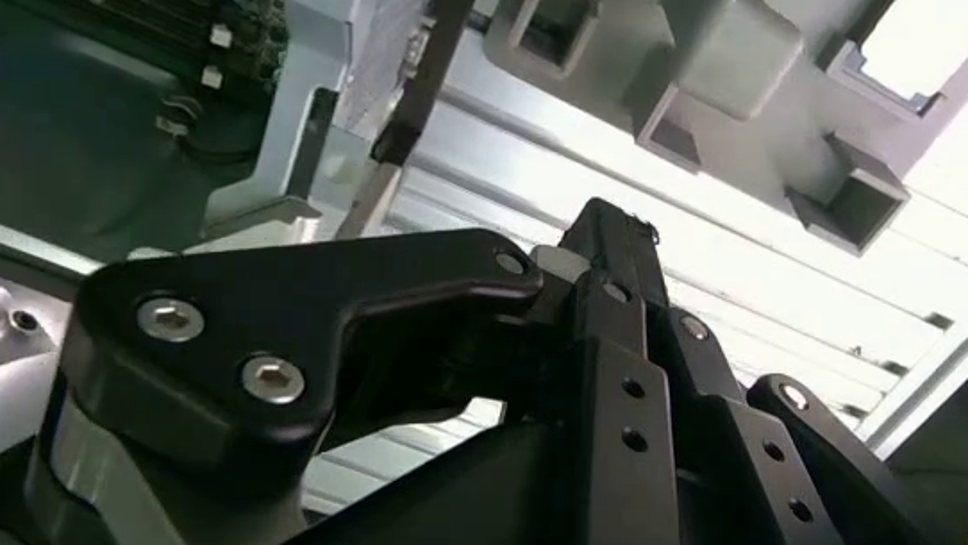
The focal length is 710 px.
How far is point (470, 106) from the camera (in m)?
0.353
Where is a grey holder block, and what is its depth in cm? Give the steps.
Location: (872, 195)
Endpoints: (818, 235), (875, 157)
Span in the image = √((875 - 818)² + (235 - 157)²) = 97 px
True span ≈ 4.6 cm
Distance = focal length · true span / span in the image = 710 · 4.6 / 97 = 33.7 cm
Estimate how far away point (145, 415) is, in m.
0.067
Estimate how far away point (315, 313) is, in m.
0.082
